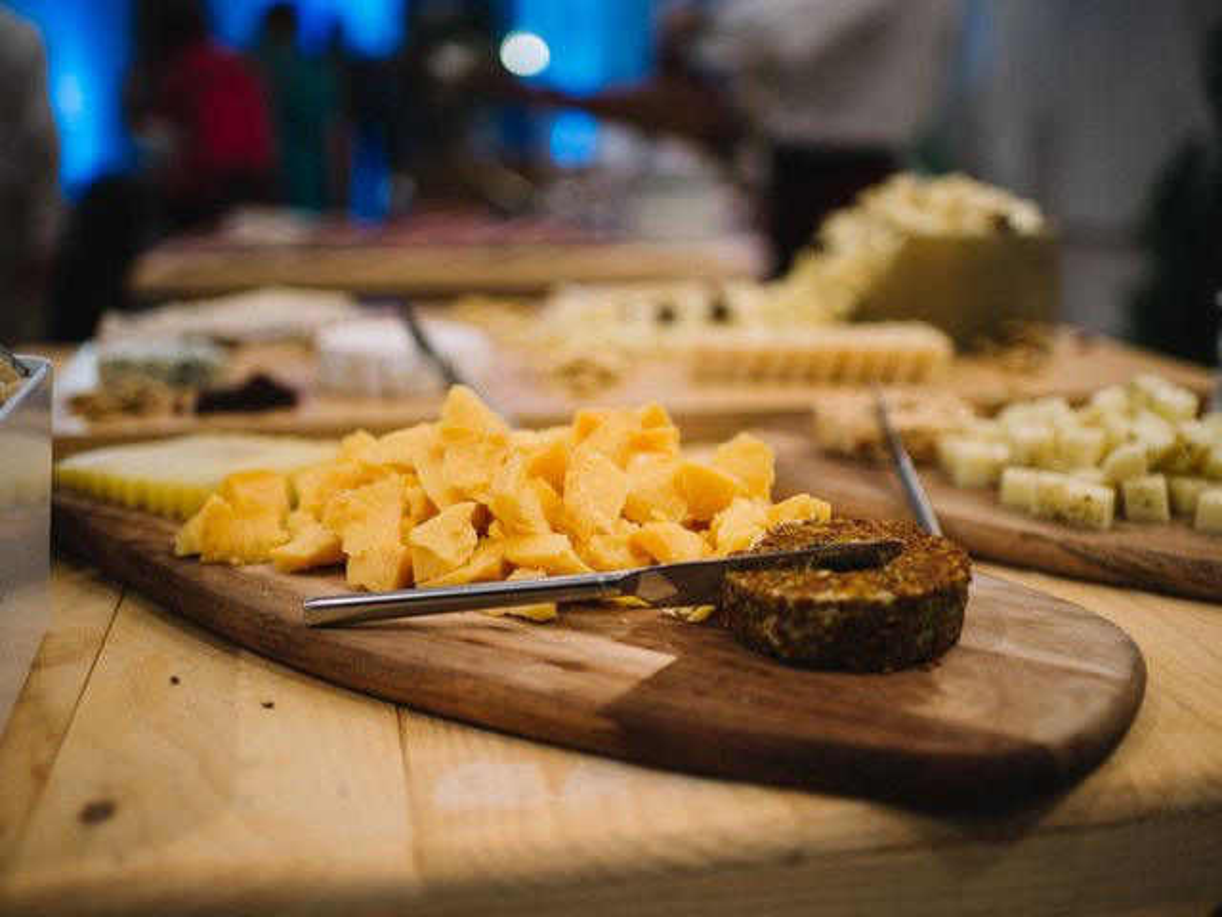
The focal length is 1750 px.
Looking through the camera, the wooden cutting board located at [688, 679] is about 55.8 cm away.
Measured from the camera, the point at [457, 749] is 55.6 cm away.
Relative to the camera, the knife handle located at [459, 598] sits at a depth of 58.3 cm.
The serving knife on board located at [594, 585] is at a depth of 58.2 cm.
